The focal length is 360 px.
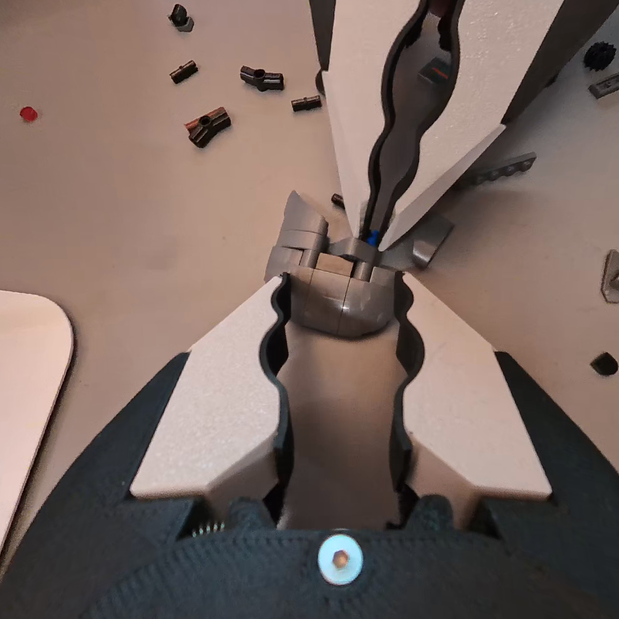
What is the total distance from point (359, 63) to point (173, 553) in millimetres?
131

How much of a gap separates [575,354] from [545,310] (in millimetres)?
22

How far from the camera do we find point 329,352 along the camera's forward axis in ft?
0.513

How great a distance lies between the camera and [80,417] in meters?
0.167

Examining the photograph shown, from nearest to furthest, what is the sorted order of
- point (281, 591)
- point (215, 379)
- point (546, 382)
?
point (281, 591), point (215, 379), point (546, 382)

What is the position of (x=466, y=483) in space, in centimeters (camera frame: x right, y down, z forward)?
(2.8, 3.1, 5.9)

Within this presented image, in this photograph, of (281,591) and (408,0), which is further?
(408,0)

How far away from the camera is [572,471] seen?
0.194ft

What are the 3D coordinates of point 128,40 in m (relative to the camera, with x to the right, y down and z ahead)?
(-0.109, -0.166, 0.236)

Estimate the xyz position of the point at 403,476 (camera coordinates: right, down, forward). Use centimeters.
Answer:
(2.1, 3.5, 7.3)

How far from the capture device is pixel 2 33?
0.254 metres

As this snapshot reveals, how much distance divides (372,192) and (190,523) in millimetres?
115

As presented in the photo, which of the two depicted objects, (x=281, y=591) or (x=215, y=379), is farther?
(x=215, y=379)

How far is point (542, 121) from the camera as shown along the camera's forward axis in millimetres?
173

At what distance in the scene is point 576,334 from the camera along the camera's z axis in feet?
0.460

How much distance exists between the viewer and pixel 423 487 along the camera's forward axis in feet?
0.223

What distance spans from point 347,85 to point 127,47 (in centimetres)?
19.2

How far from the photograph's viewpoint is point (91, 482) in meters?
0.066

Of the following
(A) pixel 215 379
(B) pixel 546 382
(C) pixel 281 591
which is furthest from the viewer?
(B) pixel 546 382

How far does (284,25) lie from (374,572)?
0.271m

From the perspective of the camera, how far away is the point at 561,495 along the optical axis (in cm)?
5.6

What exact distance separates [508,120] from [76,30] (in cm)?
27.6
